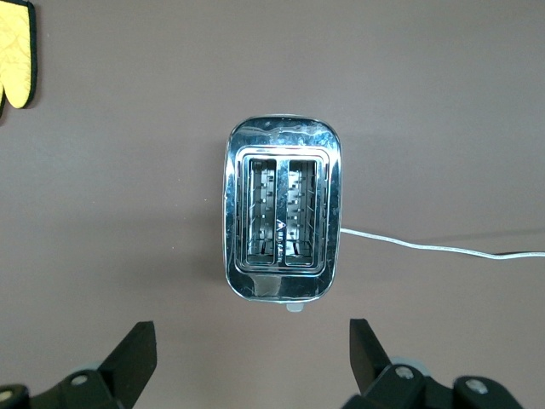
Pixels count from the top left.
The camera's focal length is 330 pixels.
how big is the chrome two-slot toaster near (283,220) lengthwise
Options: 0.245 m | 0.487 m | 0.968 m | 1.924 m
0.245 m
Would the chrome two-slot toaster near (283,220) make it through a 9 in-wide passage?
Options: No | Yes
Yes
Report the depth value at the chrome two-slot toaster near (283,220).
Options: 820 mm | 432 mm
432 mm
